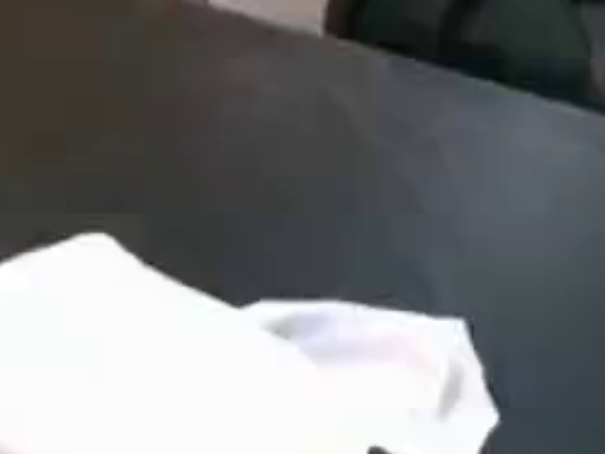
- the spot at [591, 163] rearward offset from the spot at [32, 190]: 11.6 centimeters
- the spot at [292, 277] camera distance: 36.8 centimeters
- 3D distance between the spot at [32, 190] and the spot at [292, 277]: 13.4 centimeters
